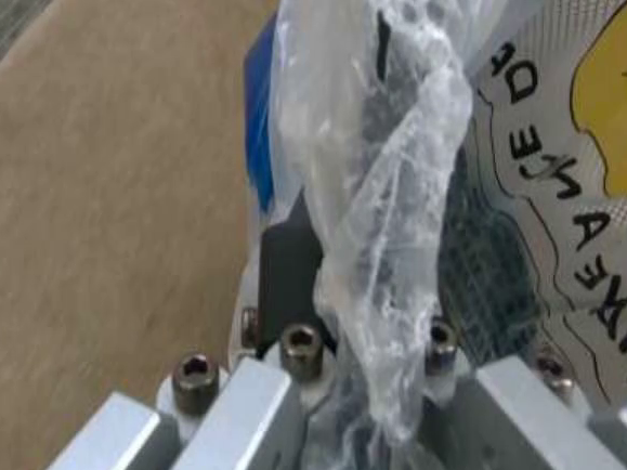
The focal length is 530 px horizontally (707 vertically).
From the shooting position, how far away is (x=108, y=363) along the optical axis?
0.363 m

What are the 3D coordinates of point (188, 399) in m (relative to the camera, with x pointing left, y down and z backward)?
(0.023, 0.023, -0.097)

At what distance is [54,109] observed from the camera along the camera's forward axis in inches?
15.44

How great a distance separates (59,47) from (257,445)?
1.319ft

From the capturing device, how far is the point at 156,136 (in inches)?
16.21

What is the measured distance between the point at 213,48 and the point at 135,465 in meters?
0.400

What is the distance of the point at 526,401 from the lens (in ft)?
0.289

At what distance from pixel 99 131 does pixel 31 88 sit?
0.185ft

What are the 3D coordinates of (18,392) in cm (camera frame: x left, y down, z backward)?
(19.7, 7.9, -34.1)

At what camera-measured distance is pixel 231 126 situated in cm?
43.3

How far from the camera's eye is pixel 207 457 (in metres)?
0.077

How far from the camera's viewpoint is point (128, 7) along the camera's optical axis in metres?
0.431

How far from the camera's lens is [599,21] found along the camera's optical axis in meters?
0.197

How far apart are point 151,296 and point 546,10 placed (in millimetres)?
291

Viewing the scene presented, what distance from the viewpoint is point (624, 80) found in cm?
20.3

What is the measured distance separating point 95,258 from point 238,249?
10.6 cm

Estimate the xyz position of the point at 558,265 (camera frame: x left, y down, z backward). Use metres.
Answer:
(-0.113, 0.011, -0.252)

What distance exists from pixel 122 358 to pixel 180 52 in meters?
0.195

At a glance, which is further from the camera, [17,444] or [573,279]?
[17,444]
